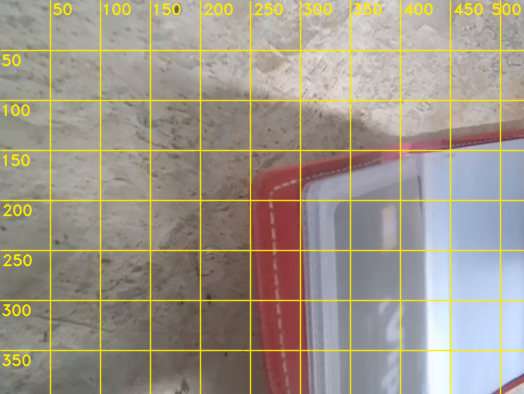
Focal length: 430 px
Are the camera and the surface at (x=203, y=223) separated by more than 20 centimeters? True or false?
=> False
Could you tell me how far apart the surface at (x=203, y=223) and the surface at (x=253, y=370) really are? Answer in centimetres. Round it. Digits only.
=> 4
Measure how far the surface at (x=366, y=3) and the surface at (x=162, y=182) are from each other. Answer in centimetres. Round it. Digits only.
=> 8
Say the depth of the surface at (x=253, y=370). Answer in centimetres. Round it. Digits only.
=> 12
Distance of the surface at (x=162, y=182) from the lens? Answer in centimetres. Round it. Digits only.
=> 11
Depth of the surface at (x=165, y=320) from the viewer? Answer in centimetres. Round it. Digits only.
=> 11
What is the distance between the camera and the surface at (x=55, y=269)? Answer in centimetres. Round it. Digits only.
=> 10
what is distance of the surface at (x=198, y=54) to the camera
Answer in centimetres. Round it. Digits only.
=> 11
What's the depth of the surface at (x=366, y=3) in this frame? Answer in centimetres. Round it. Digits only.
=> 13
